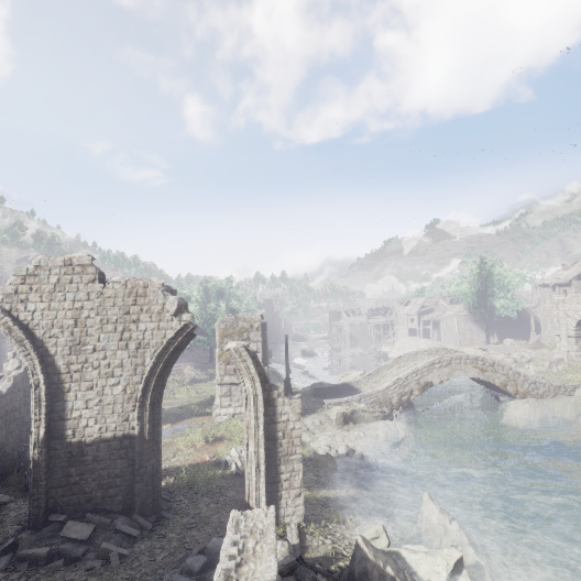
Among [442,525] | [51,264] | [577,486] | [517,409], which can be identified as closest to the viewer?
[51,264]

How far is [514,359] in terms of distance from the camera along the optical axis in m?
36.8

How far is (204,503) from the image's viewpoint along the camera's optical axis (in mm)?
12061

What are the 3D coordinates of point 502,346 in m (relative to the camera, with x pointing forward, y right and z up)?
(44.12, 27.45, -7.21)

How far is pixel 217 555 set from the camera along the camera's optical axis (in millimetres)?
8829

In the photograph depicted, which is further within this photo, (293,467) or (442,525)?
(442,525)

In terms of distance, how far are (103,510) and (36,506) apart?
167cm

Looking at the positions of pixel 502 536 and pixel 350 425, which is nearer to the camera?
pixel 502 536

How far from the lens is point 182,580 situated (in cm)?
804

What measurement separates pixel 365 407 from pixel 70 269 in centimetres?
1932

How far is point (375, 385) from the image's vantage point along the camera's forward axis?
26885mm

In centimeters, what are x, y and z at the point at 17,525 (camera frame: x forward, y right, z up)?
(1123, -789, -682)

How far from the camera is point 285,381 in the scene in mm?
29587

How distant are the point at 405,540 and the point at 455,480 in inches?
285

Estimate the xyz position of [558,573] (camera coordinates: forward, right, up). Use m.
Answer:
(11.12, 8.53, -8.99)

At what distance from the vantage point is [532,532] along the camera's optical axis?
1289 cm

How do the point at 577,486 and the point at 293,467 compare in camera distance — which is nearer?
the point at 293,467

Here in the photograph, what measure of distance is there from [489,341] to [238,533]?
52.5 m

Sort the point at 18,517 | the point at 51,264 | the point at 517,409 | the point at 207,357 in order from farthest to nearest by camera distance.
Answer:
the point at 207,357 > the point at 517,409 > the point at 18,517 > the point at 51,264

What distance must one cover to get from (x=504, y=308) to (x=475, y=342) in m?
9.73

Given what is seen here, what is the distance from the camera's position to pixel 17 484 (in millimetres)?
14352

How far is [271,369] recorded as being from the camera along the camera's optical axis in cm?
4867

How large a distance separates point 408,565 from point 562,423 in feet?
65.2
